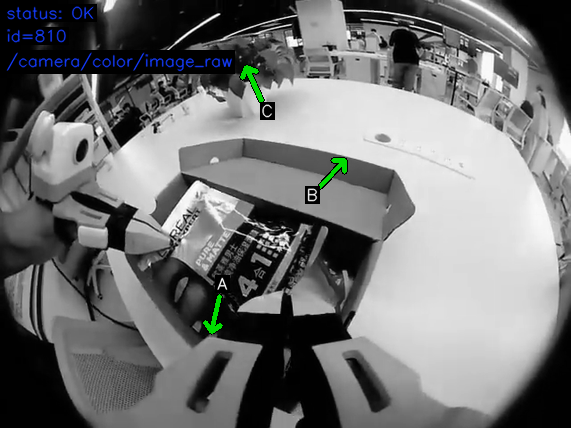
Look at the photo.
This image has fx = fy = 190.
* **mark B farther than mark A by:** 16.1 centimetres.
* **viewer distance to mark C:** 43.1 centimetres.
